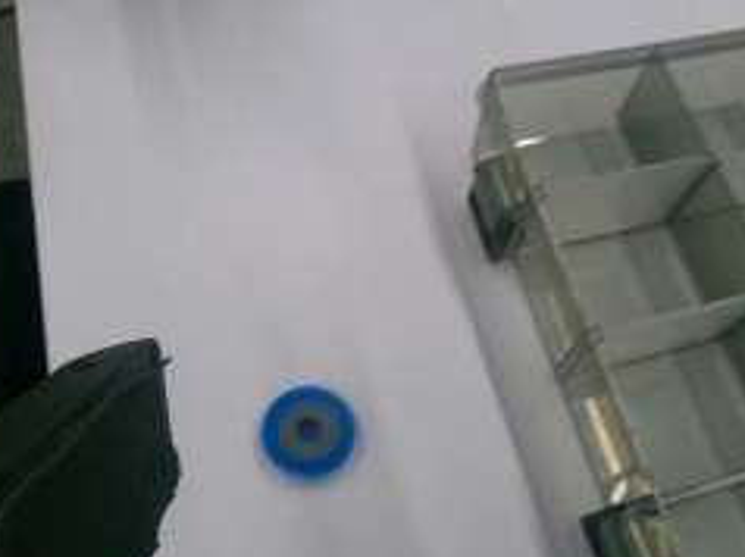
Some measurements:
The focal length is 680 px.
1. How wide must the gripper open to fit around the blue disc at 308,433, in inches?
1.1 inches.
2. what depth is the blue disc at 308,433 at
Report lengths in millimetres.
212 millimetres.
